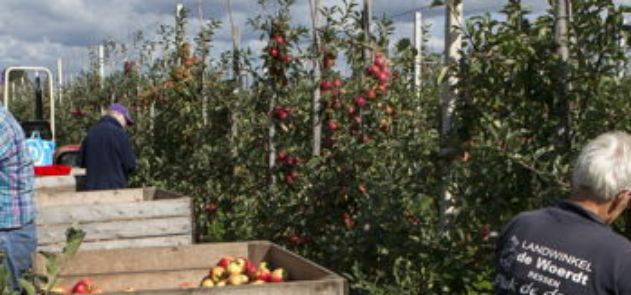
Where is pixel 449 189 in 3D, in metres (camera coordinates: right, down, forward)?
(0.66, 0.21, 4.51)

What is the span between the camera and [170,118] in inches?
403

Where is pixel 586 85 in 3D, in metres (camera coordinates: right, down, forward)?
(1.08, -0.24, 3.70)

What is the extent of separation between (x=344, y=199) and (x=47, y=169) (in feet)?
15.1

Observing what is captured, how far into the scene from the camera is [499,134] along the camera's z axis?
354cm

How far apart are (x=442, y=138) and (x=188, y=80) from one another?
5.69 metres

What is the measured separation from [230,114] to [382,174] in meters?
2.95

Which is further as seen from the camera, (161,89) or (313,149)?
(161,89)

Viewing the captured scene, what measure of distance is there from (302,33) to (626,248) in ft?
16.7

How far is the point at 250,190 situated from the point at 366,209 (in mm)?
3023

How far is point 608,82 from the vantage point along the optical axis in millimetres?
3528

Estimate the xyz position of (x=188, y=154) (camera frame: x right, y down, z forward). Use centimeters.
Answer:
(-140, 8, 992)

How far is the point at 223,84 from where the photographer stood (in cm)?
945

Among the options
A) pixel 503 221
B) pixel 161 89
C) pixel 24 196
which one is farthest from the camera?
pixel 161 89

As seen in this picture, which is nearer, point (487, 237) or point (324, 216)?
point (487, 237)

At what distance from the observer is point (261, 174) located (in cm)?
814

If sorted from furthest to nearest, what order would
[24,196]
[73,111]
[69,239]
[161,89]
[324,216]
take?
[73,111] → [161,89] → [324,216] → [24,196] → [69,239]

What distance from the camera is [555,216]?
2703 millimetres

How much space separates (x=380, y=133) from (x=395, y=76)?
116 centimetres

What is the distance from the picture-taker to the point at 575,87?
373 centimetres

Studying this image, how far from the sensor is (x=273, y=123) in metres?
7.53

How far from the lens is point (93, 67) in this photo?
23.6 m
